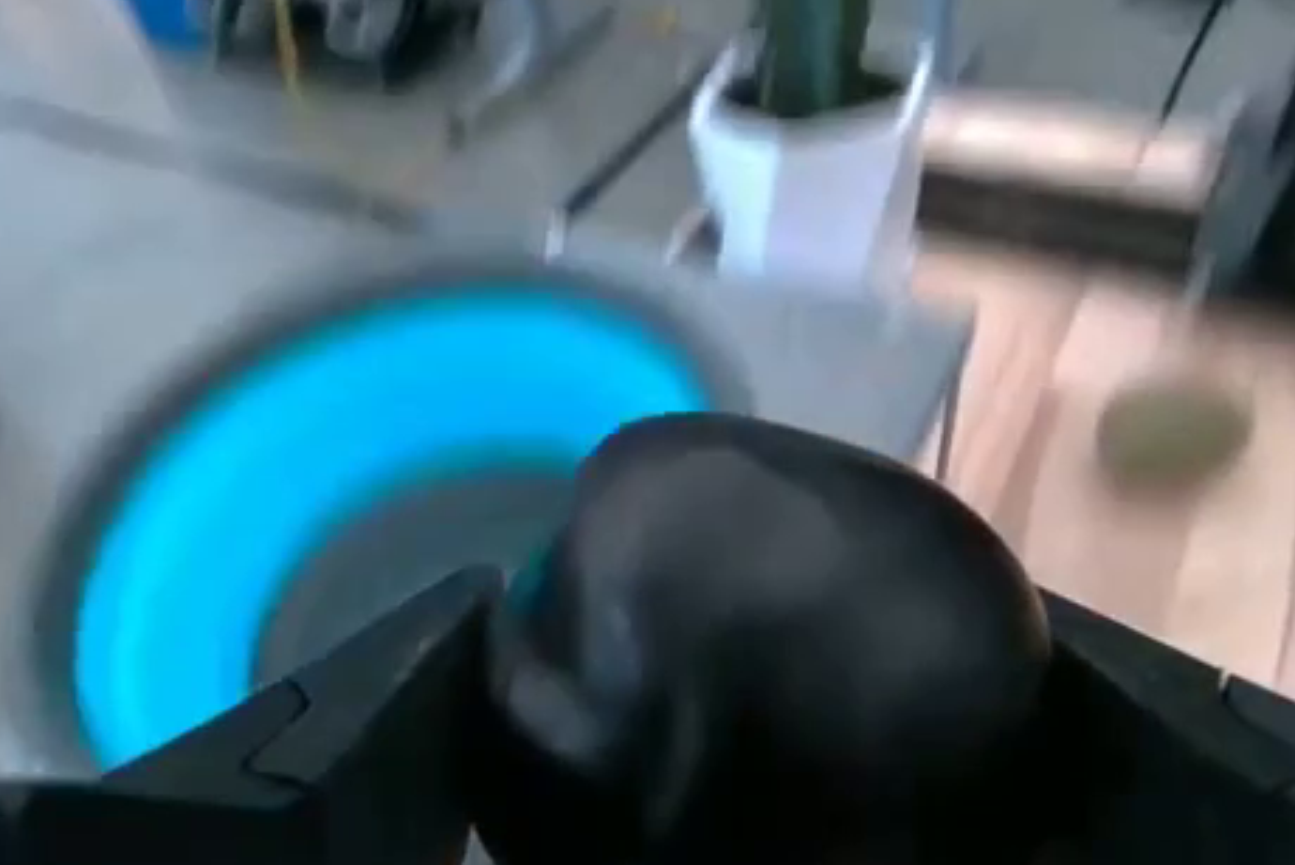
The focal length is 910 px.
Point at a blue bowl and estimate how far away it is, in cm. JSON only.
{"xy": [432, 378], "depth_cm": 31.2}
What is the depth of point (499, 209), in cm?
229.9
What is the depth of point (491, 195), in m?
2.344
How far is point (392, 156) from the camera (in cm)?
255.6
